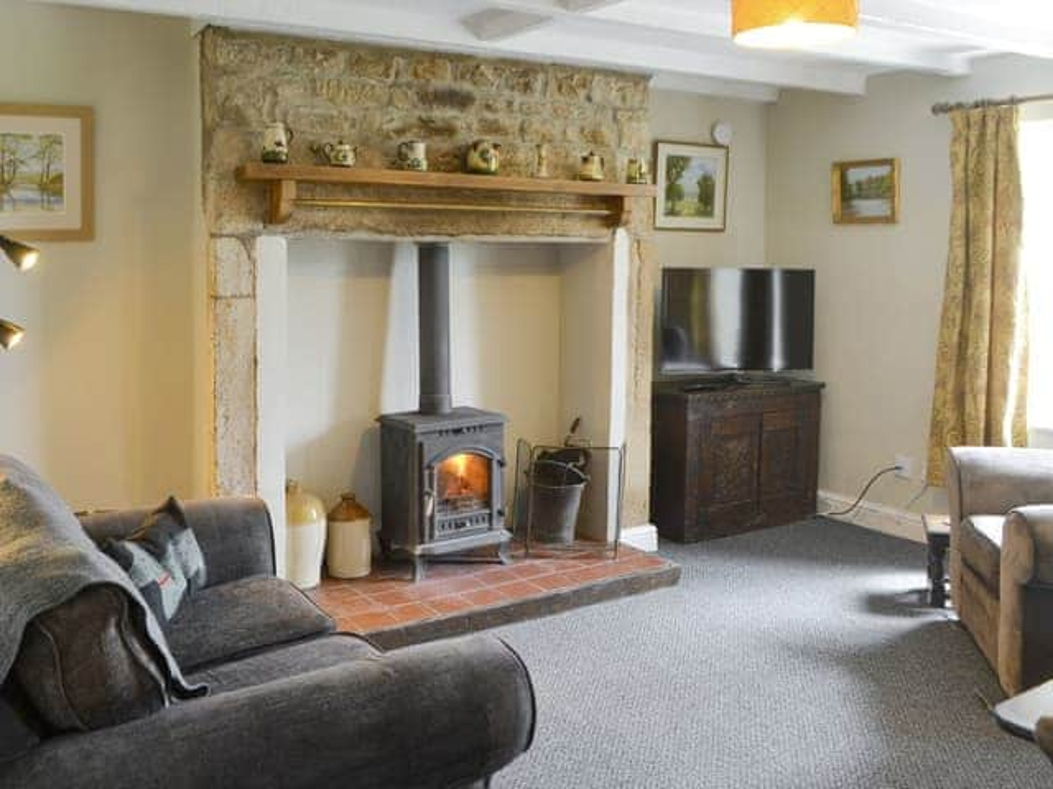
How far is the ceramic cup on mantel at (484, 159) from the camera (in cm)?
440.6
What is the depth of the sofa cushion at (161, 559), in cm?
286.7
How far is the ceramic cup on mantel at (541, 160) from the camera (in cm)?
463.3
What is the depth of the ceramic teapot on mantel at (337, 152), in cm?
409.4
